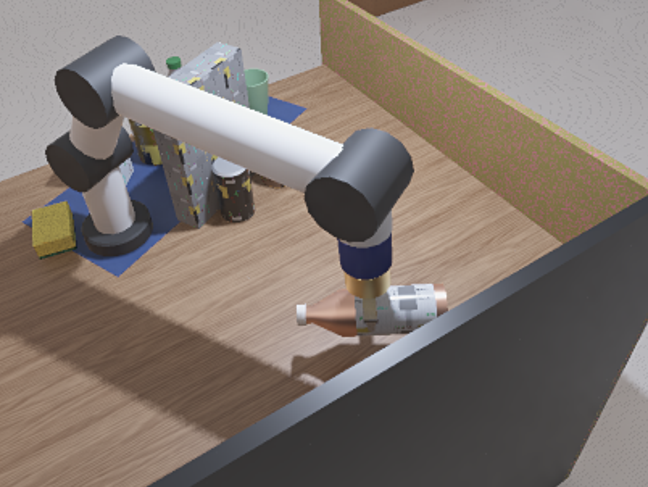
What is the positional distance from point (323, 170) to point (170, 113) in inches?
9.08

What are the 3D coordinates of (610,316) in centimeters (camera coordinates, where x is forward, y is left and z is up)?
(89.3, -40.6, -10.2)

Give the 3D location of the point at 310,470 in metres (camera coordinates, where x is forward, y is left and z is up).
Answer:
(0.642, 0.015, -0.229)

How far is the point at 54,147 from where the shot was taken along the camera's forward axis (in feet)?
3.093

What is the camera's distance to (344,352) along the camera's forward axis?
0.946m

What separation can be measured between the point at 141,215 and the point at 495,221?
0.656m

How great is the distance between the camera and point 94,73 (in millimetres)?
786

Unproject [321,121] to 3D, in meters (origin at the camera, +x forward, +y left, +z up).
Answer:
(1.368, 0.006, 0.278)

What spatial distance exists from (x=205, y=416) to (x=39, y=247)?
46.3cm

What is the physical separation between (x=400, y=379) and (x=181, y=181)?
1.961 feet

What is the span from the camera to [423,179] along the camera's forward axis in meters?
1.216

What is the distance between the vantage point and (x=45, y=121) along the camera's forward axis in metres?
2.515

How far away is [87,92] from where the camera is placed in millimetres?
794

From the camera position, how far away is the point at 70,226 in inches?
43.54

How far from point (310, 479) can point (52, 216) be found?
0.742m

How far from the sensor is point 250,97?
1.317 m

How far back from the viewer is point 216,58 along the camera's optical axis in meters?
1.025

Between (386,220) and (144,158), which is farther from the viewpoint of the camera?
(144,158)

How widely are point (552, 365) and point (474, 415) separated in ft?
0.473
